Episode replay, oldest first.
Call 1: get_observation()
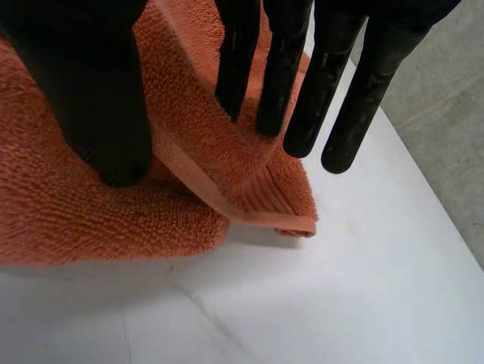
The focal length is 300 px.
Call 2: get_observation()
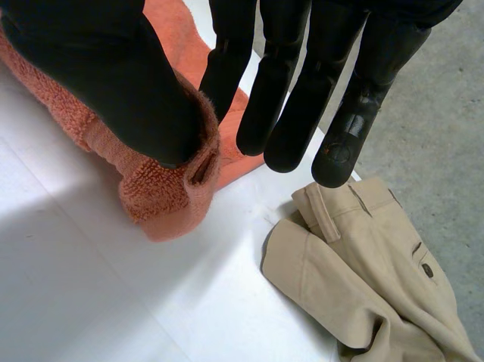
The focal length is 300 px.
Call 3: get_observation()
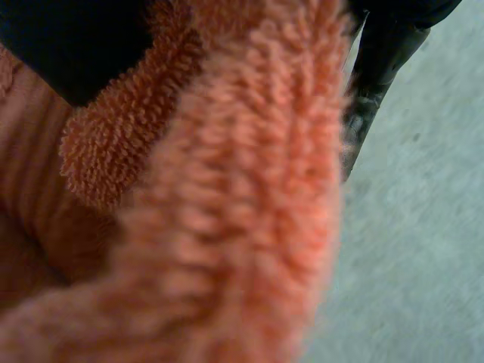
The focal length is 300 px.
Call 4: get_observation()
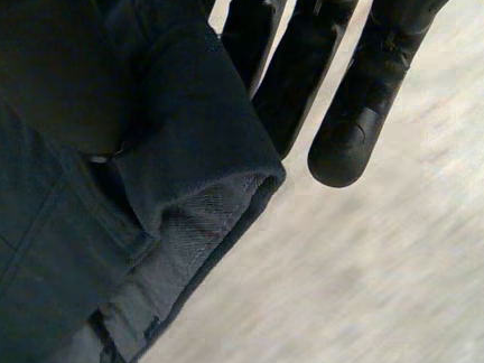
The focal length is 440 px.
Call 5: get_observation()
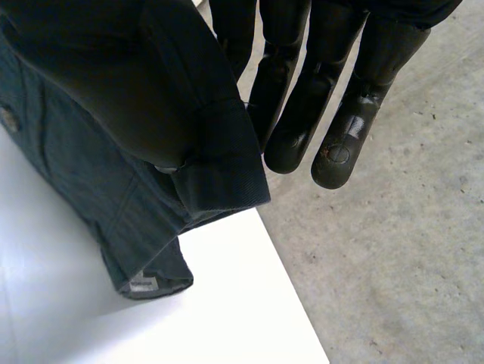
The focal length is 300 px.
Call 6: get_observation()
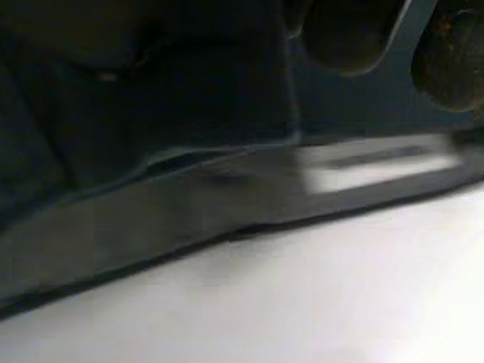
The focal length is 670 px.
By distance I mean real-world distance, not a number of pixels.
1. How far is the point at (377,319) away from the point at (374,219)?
35mm
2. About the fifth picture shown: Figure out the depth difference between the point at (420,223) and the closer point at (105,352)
261mm
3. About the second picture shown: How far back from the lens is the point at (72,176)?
183mm
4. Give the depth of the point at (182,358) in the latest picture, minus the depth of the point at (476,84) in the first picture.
-286mm
